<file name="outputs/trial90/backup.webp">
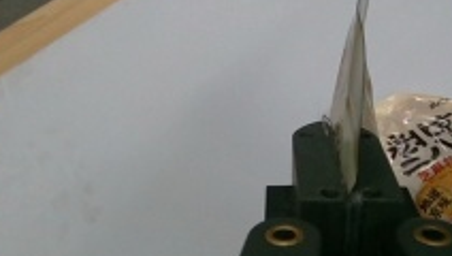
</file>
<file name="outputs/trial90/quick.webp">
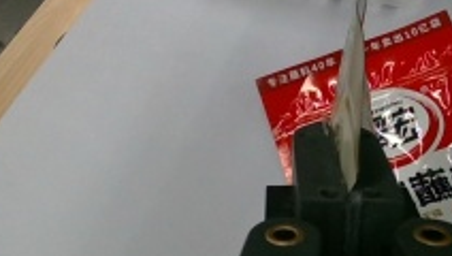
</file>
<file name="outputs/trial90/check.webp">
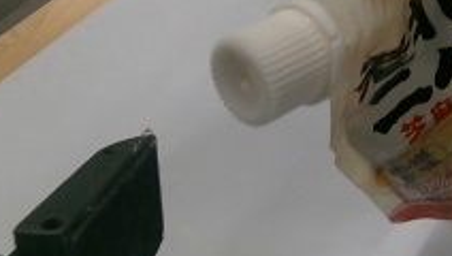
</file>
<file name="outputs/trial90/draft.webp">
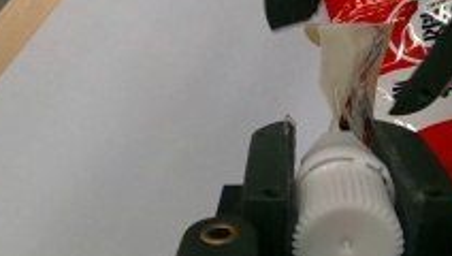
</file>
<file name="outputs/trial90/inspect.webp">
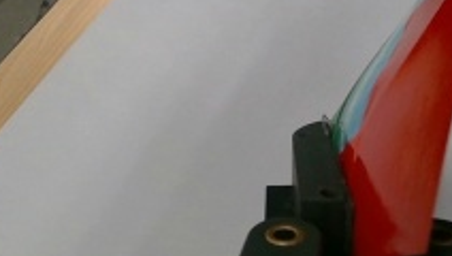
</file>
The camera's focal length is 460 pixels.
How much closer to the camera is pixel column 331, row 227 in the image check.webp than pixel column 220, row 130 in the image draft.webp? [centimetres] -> 7 centimetres.
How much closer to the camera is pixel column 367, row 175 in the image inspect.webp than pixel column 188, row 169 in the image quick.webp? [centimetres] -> 28 centimetres.
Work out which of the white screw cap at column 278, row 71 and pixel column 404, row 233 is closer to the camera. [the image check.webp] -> The white screw cap at column 278, row 71.
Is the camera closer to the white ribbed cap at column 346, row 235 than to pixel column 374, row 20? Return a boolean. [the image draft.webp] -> True
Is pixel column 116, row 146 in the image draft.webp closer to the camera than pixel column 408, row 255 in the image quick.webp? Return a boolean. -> False
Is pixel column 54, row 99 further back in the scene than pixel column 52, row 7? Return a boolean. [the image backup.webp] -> False
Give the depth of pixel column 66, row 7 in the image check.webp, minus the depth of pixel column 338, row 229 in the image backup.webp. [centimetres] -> 40 centimetres.
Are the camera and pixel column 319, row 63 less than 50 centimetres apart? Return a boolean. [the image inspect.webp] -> True
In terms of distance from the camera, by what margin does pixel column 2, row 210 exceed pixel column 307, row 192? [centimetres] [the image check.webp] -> Approximately 5 centimetres.
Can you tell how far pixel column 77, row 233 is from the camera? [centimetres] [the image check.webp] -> Approximately 7 centimetres.
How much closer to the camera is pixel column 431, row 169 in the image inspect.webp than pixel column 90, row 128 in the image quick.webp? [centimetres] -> 35 centimetres.
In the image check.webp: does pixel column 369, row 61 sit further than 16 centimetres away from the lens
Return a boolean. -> False
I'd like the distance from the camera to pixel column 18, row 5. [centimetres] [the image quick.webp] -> Approximately 164 centimetres.
